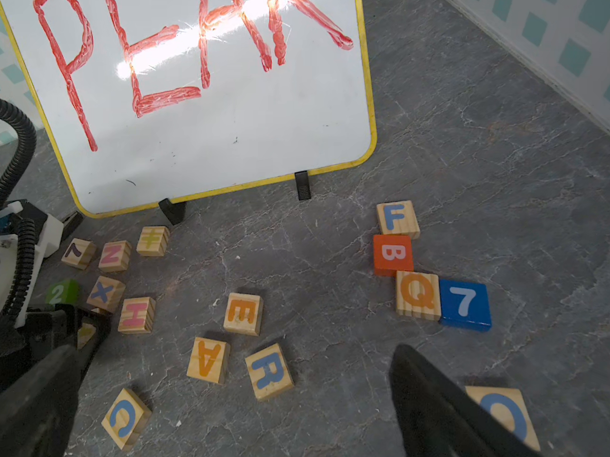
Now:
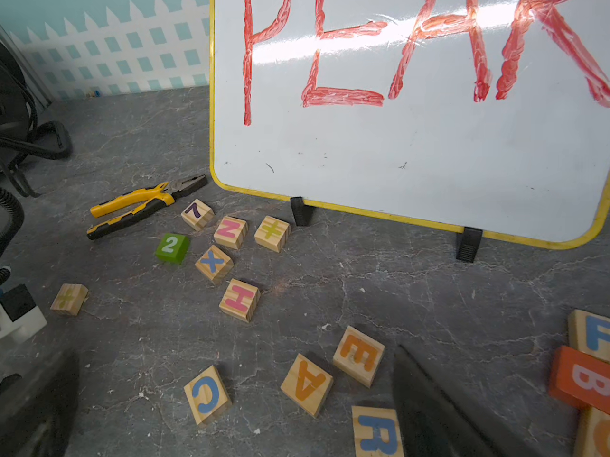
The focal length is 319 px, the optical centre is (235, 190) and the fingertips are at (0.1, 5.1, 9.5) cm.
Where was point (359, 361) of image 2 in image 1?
[243, 318]
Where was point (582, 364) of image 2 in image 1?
[386, 243]
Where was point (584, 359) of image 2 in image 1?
[387, 239]
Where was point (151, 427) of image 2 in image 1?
out of view
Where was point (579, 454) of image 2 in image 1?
[397, 308]
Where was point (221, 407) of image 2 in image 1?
[140, 421]
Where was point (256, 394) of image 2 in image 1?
[171, 391]
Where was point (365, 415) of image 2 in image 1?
[256, 361]
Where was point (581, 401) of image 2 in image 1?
[391, 270]
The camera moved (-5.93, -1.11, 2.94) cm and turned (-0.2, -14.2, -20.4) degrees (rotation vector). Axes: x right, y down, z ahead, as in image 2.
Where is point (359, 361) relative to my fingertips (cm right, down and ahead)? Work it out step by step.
Same point in image 1: (243, 318)
Lens distortion: small
With the camera's turn undone = (243, 318) rotated by (0.2, 14.2, 20.4) degrees = (276, 328)
Shift in x = 276 − 359 = -83 px
Pixels from centre = 276 − 235 = 41 px
Depth = (focal length × move right − pixels from centre × move ahead) / shift = (319 × (-5.93) − 41 × 2.94) / (-83) = (-1891.67 − 120.54) / (-83) = -2012.21 / (-83) = 24.2 cm
Right of the camera ≈ 9.5 cm
Down from the camera ≈ 12.2 cm
From the fingertips = (right, down, depth) − fingertips = (9.5, 12.2, 24.2) − (0.1, 5.1, 9.5) = (9.4, 7.1, 14.7) cm
Between the fingers? no
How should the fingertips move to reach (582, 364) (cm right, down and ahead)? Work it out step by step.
Same point in image 1: (386, 243)
Lens distortion: small
With the camera's turn undone = (386, 243) rotated by (0.2, 14.2, 20.4) degrees = (461, 323)
Shift in x = 461 − 582 = -121 px
Pixels from centre = 461 − 235 = 226 px
Depth = (focal length × move right − pixels from centre × move ahead) / shift = (319 × (-5.93) − 226 × 2.94) / (-121) = (-1891.67 − 664.44) / (-121) = -2556.11 / (-121) = 21.1 cm
Right of the camera ≈ 23.0 cm
Down from the camera ≈ 10.8 cm
From the fingertips = (right, down, depth) − fingertips = (23.0, 10.8, 21.1) − (0.1, 5.1, 9.5) = (22.9, 5.7, 11.6) cm
Between the fingers? no
